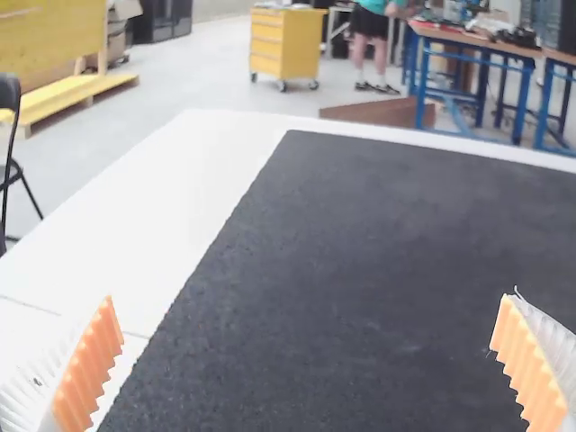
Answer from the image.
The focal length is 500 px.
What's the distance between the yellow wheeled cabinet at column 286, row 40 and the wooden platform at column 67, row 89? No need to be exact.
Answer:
2.2 m.
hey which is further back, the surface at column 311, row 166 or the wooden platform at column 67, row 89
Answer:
The wooden platform at column 67, row 89.
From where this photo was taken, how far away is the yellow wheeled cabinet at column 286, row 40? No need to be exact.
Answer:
4.4 m.
